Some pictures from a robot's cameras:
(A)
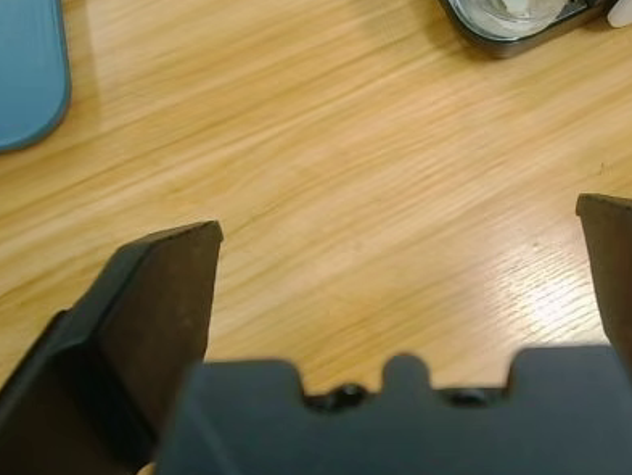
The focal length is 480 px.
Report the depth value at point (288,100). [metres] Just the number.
0.287

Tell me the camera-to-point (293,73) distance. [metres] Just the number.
0.290

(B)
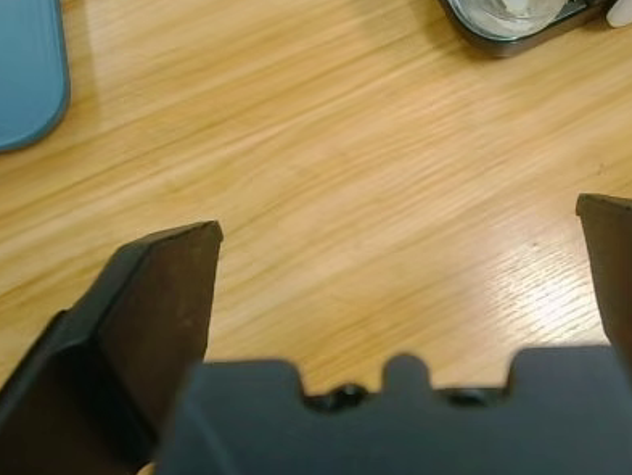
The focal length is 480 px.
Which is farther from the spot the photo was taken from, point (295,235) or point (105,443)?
point (295,235)

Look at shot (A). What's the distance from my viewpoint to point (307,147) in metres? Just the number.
0.281

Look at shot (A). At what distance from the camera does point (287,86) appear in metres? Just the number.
0.289

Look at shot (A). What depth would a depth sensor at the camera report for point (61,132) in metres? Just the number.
0.289

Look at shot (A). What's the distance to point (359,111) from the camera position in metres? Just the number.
0.284

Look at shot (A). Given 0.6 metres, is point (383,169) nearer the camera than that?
yep

